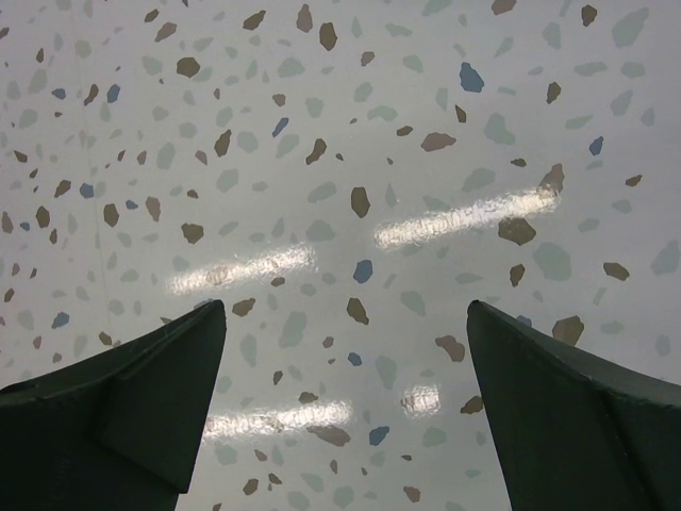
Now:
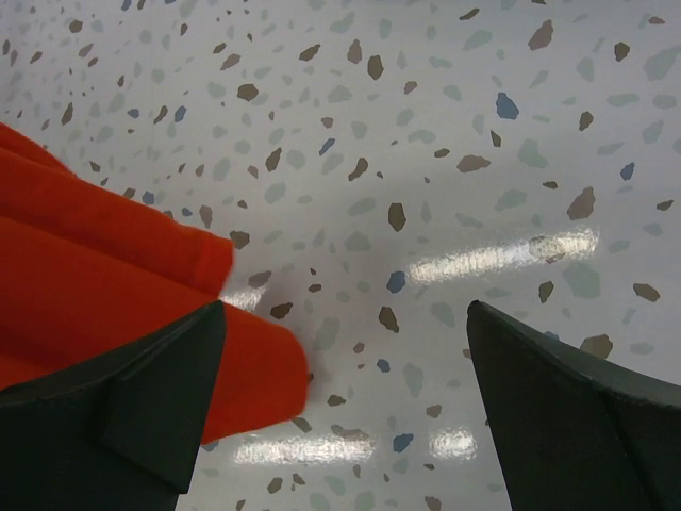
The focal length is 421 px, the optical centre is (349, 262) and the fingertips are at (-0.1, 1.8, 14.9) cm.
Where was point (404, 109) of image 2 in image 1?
[362, 83]
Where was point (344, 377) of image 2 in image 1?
[314, 373]
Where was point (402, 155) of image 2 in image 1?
[362, 135]
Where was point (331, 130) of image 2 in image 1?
[284, 108]
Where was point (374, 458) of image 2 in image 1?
[350, 452]
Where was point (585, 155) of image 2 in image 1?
[554, 130]
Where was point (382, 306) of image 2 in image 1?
[350, 297]
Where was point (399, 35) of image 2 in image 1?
[352, 0]
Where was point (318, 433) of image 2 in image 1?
[292, 432]
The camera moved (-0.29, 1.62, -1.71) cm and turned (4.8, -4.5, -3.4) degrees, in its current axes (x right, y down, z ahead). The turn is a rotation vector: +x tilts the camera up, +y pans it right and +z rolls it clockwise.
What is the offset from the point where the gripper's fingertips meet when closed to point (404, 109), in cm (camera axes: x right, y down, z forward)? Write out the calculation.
In image 1: (362, 83)
Lens distortion: small
Corrected for the turn = (362, 83) rotated by (-4.8, 4.5, 3.4) degrees = (404, 124)
Parallax in y = 124 - 109 = 15 px
Pixels from centre = 124 - 262 = -138 px
Depth = (focal length * move down - pixels from centre * move ahead) / parallax = (421 * 1.62 - (-138) * (-1.71)) / 15 = (682.02 - 235.98) / 15 = 446.04 / 15 = 29.7 cm
Right of the camera: about 4.0 cm
Down from the camera: about -10.9 cm
From the fingertips = (right, down, depth) - fingertips = (4.0, -10.9, 29.7) - (-0.1, 1.8, 14.9) = (4.1, -12.7, 14.8) cm
Between the fingers? no
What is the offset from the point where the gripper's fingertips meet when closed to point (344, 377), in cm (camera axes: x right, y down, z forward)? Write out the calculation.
In image 1: (314, 373)
Lens distortion: small
Corrected for the turn = (314, 373) rotated by (-4.8, 4.5, 3.4) degrees = (339, 410)
Parallax in y = 410 - 377 = 33 px
Pixels from centre = 410 - 262 = 148 px
Depth = (focal length * move down - pixels from centre * move ahead) / parallax = (421 * 1.62 - 148 * (-1.71)) / 33 = (682.02 - (-253.08)) / 33 = 935.1 / 33 = 28.3 cm
Right of the camera = (x - centre x) * depth / focal length = (344 - 349) * 28.3 / 421 = -0.3 cm
Down from the camera = (y - centre y) * depth / focal length = (377 - 262) * 28.3 / 421 = 7.7 cm
From the fingertips = (right, down, depth) - fingertips = (-0.3, 7.7, 28.3) - (-0.1, 1.8, 14.9) = (-0.2, 5.9, 13.4) cm
Between the fingers? no
